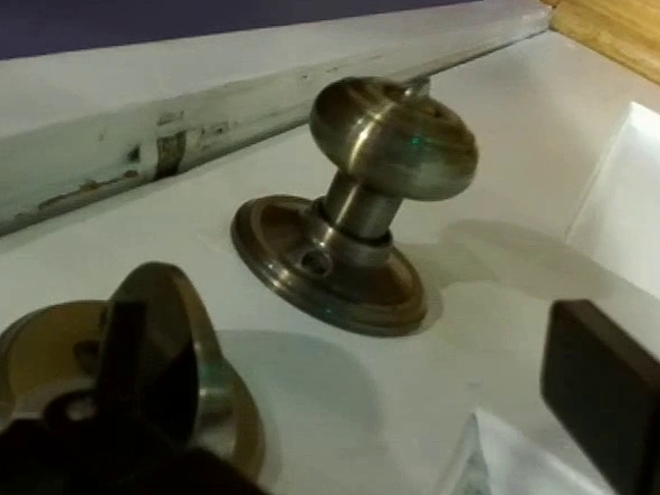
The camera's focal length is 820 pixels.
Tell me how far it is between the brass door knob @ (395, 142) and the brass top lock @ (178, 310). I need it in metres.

0.101 m

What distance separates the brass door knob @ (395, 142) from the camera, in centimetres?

23.6 cm

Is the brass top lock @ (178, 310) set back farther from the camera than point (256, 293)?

No

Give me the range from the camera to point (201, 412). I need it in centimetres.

15.0 cm

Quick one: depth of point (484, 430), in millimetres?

243 mm

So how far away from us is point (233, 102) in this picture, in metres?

0.321 m

